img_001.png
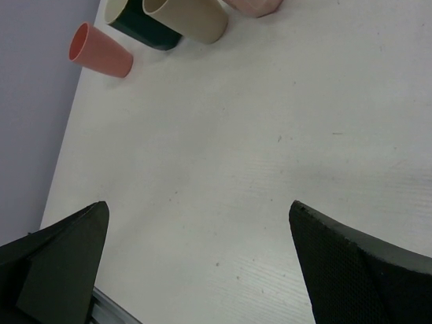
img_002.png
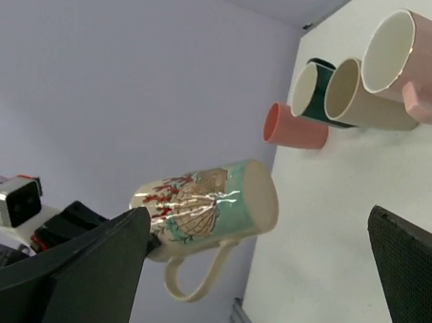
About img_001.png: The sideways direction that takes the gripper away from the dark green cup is right.
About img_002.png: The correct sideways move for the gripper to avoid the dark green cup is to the left.
